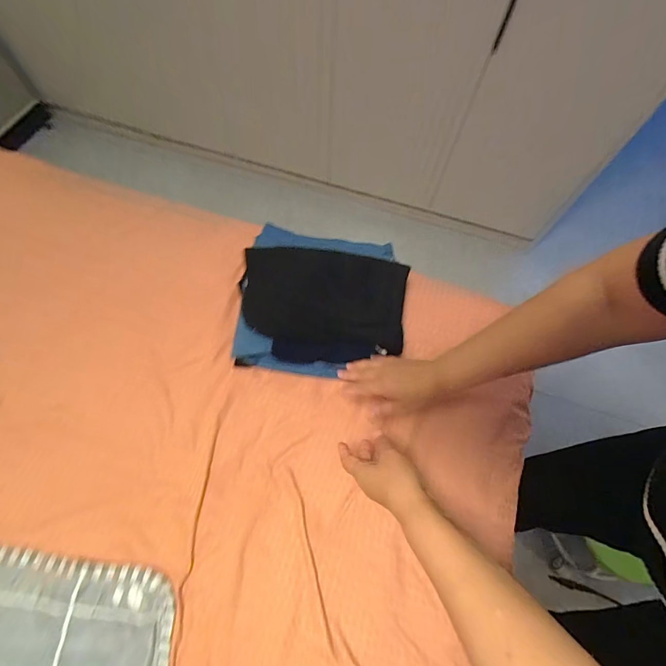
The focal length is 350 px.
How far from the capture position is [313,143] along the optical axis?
1239 mm

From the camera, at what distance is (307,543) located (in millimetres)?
561

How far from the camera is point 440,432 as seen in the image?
0.633m

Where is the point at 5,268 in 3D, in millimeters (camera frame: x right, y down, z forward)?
(-715, -140, 771)

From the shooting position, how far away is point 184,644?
49.4cm

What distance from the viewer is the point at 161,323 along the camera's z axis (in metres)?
0.712

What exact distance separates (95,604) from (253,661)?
240mm

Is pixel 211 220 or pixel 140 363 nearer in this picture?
pixel 140 363

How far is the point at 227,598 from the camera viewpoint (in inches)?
20.45

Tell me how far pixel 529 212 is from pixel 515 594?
1.380 metres

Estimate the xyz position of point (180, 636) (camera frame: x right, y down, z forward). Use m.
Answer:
(-0.214, 0.427, 0.498)

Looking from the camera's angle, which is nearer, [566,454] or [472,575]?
[472,575]

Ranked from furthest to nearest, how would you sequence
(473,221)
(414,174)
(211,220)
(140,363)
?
1. (473,221)
2. (414,174)
3. (211,220)
4. (140,363)

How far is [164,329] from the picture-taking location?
708 mm

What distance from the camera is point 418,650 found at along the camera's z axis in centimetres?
50.4

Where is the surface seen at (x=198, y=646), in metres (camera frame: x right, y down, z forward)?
(-0.188, 0.439, 0.494)

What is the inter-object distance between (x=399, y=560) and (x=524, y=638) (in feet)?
1.065

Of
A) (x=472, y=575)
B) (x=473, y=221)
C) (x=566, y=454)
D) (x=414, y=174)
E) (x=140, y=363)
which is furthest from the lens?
(x=473, y=221)

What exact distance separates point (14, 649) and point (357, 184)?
1.467m

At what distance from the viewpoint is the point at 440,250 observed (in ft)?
5.378

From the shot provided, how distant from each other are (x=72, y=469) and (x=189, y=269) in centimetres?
41.7

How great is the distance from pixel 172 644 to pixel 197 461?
24.1 cm

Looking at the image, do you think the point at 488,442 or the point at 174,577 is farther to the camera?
the point at 488,442
